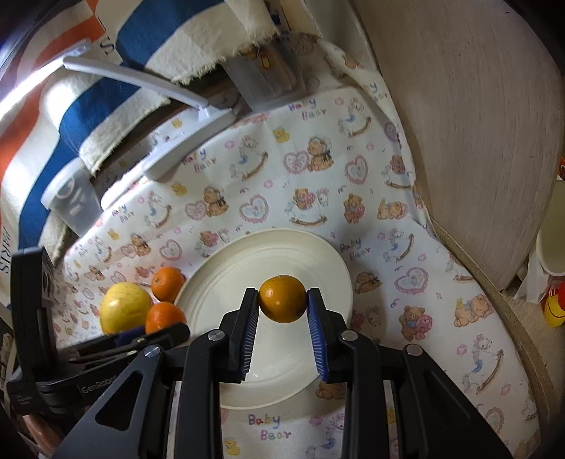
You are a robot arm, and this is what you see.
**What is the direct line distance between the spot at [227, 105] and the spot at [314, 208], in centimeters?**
Roughly 21.1 centimeters.

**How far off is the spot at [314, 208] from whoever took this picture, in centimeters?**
23.5 centimeters or so.

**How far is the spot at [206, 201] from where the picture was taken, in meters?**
The camera is 0.242 meters from the spot at [206, 201].

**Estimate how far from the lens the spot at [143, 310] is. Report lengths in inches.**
Roughly 8.1 inches.

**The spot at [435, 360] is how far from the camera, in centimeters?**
It's 11.9 centimeters away.

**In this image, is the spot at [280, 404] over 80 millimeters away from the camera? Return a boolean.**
True

